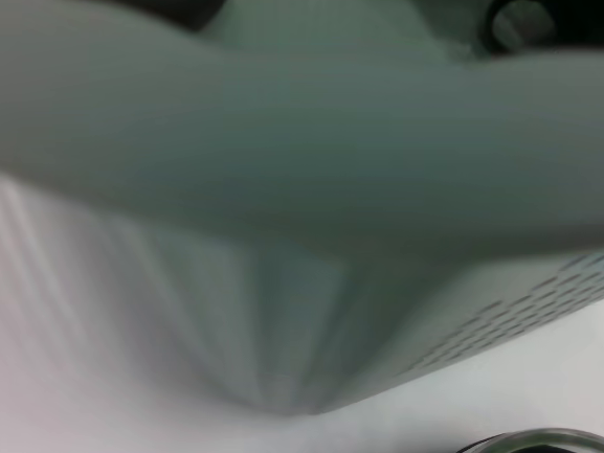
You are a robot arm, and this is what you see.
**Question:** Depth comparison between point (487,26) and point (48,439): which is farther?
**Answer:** Point (487,26).

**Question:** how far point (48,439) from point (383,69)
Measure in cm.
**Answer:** Roughly 18.4 centimeters.

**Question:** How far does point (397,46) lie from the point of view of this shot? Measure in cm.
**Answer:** Roughly 26.9 centimeters.

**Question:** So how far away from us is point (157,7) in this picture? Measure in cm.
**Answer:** Roughly 23.4 centimeters.

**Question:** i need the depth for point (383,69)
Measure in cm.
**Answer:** Roughly 26.2 centimeters.

